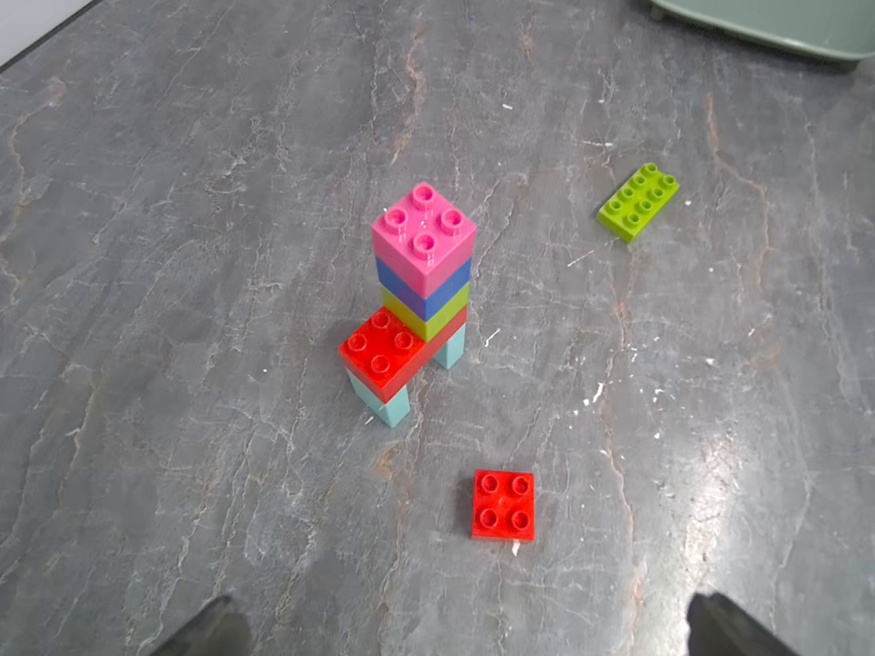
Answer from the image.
If the pink brick at 421,232 is struck on the side facing away from the long lime green lego brick at 642,197, which way does it get knocked from the camera's view, left or right? -> right
If a lamp at the camera lit two equally pale objects, which would get less light, the pink brick at 421,232 or the long lime green lego brick at 642,197? -> the long lime green lego brick
Approaching the pink brick at 421,232 to sweep it over to the long lime green lego brick at 642,197: come at it from the right or left, in camera terms? -> left
